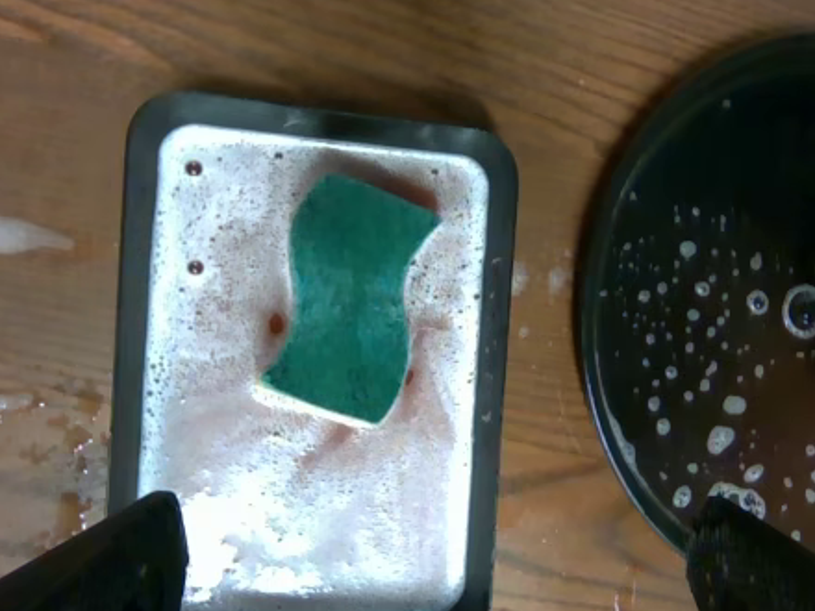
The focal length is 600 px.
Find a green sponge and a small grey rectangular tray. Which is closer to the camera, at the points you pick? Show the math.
Green sponge: at (351, 299), depth ≈ 30.2 cm
Small grey rectangular tray: at (501, 350), depth ≈ 33.7 cm
Compare the depths: 30.2 < 33.7
Closer to the camera: green sponge
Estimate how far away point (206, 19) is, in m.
0.315
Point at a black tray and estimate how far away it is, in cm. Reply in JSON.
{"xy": [767, 200], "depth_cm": 38.1}
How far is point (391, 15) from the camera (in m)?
0.336
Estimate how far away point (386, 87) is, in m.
0.336
